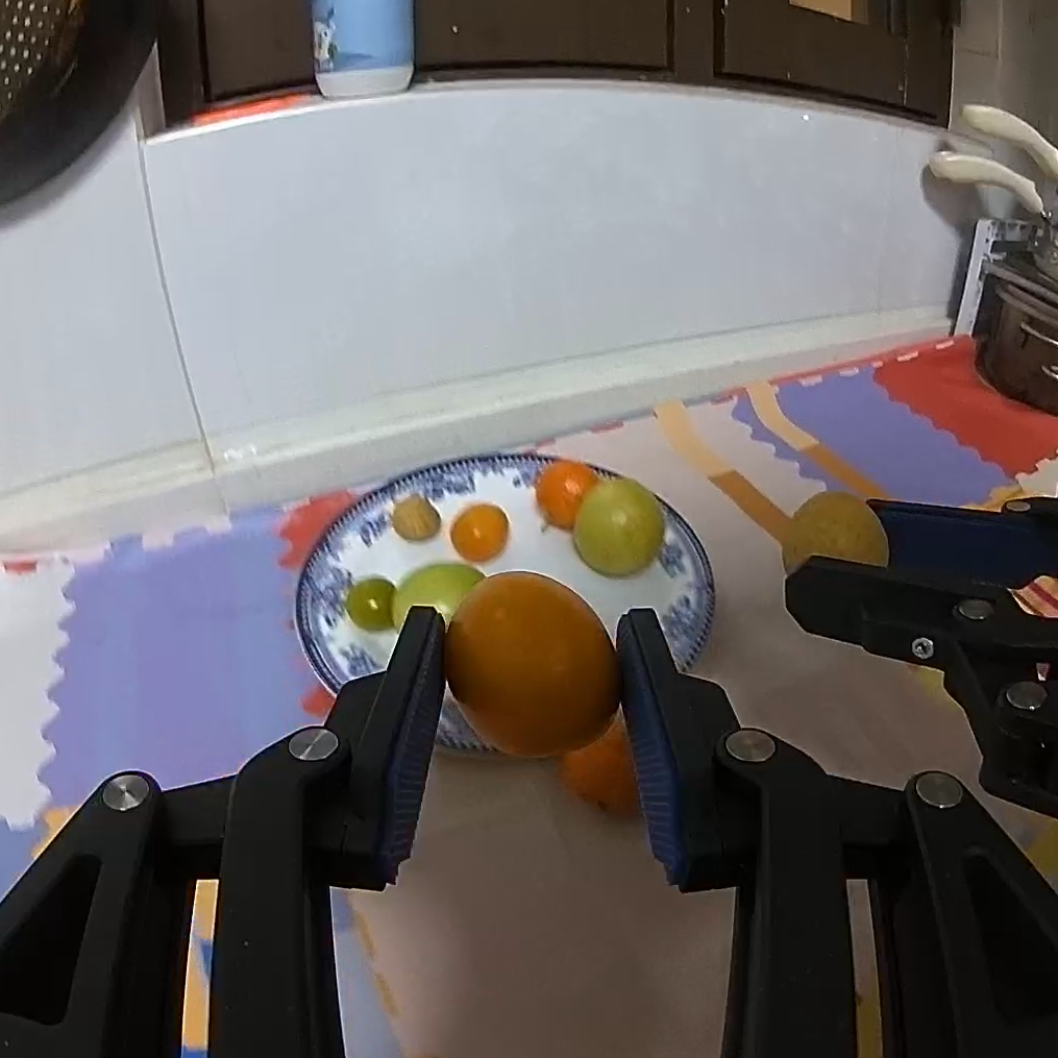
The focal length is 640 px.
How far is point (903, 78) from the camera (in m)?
0.496
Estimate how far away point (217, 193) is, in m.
0.298
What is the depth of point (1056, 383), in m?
0.459
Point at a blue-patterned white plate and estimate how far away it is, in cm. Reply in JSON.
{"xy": [361, 547], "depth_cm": 36.0}
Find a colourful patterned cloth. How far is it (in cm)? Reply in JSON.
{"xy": [535, 966], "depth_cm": 17.6}
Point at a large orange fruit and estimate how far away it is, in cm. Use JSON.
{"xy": [529, 656], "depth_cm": 10.5}
